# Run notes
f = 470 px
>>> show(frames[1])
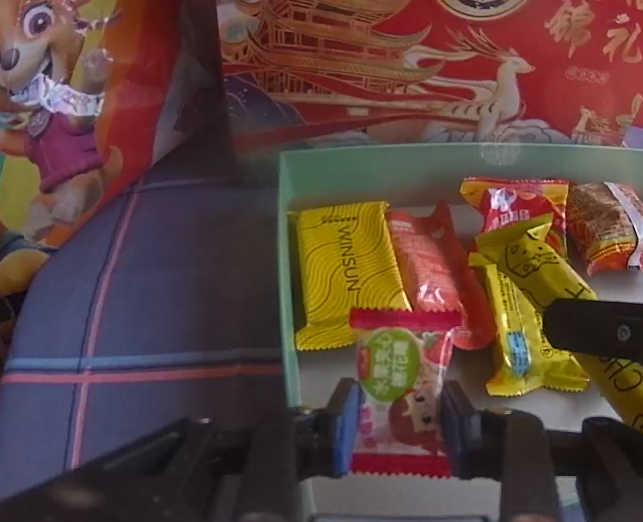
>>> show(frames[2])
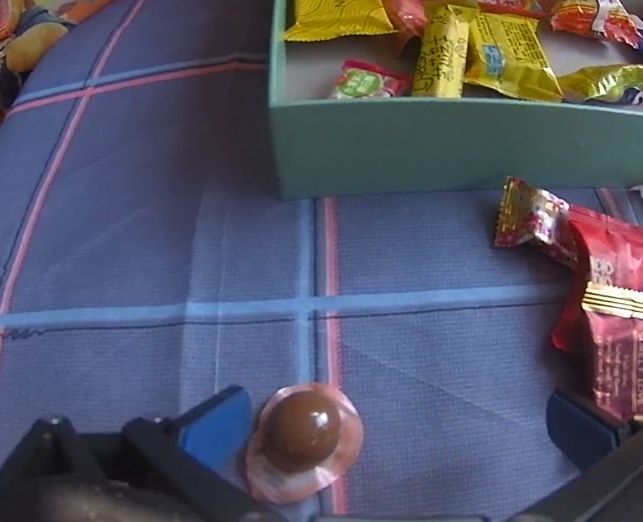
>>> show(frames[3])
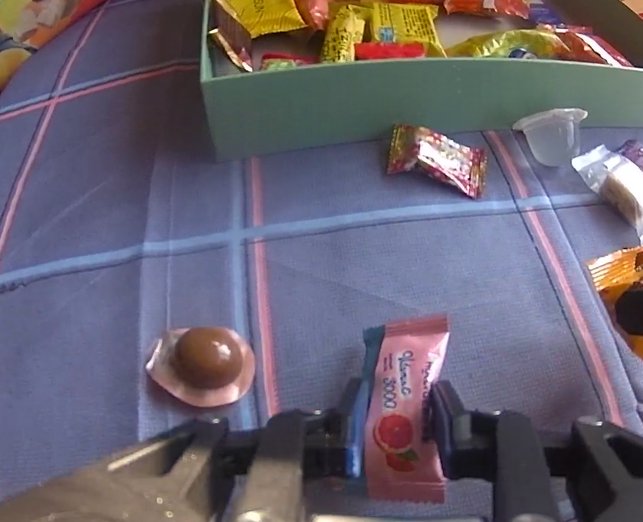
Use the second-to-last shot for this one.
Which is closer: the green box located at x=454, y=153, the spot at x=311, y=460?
The spot at x=311, y=460.
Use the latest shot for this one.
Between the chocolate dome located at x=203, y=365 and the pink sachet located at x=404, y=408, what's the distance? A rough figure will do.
87 millimetres.
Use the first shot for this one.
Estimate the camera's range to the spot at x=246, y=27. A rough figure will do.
258 millimetres.
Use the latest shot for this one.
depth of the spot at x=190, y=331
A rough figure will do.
190 millimetres.
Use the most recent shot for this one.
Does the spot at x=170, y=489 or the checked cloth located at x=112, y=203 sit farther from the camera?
The checked cloth located at x=112, y=203.
